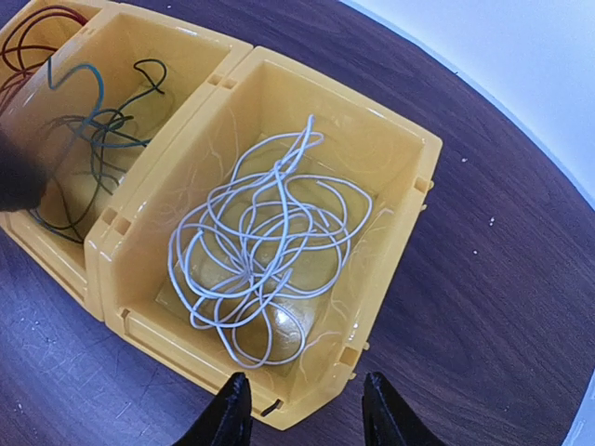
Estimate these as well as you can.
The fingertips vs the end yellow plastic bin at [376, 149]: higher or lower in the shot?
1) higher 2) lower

2

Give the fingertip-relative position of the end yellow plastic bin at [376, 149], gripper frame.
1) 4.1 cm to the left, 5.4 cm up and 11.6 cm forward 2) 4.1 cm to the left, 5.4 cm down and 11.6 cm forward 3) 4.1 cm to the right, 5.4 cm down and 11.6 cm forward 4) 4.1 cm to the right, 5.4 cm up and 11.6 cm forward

4

